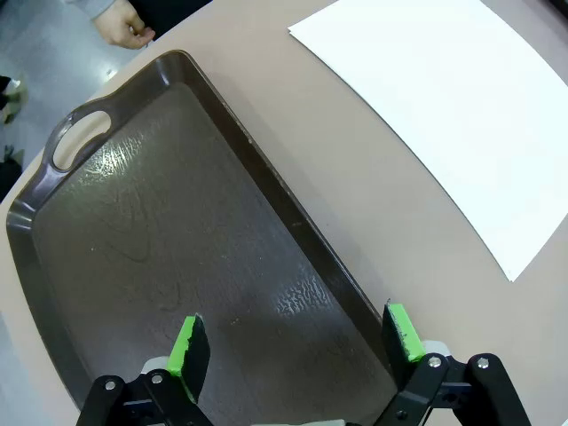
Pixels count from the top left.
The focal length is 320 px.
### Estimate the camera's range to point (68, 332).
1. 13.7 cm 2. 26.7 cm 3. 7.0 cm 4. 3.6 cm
2. 26.7 cm

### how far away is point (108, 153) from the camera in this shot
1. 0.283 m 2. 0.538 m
1. 0.283 m

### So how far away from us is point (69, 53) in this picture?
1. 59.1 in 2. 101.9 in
1. 59.1 in

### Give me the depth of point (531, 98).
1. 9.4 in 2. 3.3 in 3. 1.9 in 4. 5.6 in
1. 9.4 in

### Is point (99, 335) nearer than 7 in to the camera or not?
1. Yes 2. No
2. No

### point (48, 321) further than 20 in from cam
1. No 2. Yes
1. No

